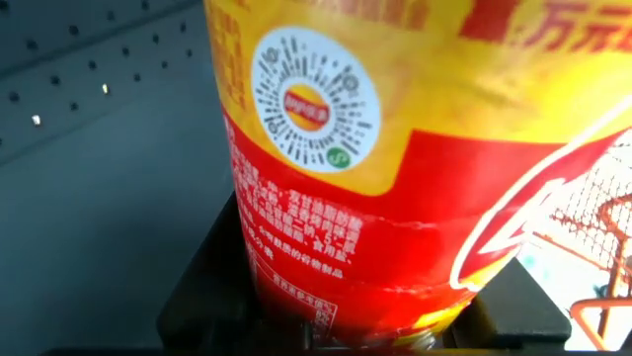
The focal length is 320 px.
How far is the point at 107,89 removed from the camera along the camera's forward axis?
0.803ft

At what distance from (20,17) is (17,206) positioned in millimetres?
113

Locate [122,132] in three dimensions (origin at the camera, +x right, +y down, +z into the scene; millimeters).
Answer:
(-145, -38, 242)

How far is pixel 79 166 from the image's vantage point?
222mm

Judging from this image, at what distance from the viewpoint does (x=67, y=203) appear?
8.25 inches

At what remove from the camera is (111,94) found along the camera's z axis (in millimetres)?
248

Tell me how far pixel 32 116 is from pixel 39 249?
90mm

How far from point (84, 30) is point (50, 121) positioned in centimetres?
6.7

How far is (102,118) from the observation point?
0.788ft

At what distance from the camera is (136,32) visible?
0.777 feet

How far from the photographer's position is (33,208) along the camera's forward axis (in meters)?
0.204

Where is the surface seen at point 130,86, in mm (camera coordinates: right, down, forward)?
(-148, -77, 257)

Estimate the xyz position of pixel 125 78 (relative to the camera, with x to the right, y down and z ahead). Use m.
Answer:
(-0.148, -0.081, 0.250)

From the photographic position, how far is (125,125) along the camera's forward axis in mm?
244

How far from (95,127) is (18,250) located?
94 mm

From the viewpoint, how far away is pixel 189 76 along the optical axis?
0.927ft

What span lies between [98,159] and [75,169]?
0.59 inches

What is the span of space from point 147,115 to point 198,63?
0.070 m
